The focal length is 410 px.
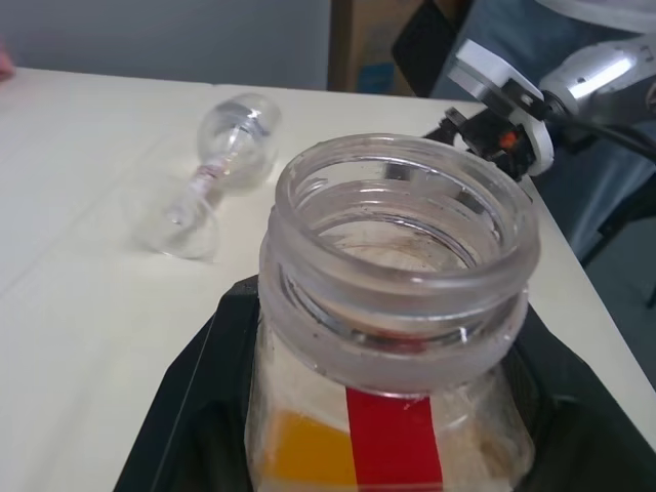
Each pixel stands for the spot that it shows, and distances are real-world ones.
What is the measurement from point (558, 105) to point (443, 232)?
28.2cm

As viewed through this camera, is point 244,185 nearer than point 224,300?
No

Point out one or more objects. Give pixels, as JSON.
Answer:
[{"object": "red label strip", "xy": [395, 451]}]

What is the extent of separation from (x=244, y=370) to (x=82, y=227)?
0.324m

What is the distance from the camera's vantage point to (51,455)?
189 mm

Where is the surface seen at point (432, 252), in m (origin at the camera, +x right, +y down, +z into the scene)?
(0.019, 0.001, 0.076)

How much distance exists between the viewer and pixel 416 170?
0.076 m

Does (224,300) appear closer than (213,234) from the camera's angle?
Yes

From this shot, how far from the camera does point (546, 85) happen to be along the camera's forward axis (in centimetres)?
30.0

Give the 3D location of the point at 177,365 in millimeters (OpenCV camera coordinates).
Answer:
(-24, 19, 65)

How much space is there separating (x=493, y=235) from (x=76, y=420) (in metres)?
0.224

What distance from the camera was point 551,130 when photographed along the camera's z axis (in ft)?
0.997

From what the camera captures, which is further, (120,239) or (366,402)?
(120,239)

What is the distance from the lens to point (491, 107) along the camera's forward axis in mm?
294

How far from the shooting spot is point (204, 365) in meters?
0.064

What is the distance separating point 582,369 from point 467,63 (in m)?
0.261

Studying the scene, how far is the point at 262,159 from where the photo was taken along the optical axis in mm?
391

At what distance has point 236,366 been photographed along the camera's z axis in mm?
64
